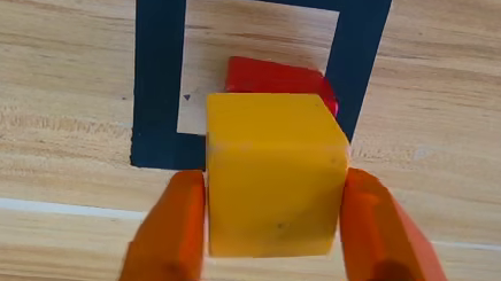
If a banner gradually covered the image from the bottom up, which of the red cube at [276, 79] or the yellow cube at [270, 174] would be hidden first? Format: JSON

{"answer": "the yellow cube"}

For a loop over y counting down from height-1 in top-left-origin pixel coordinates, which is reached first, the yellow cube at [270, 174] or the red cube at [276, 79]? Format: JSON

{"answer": "the yellow cube"}

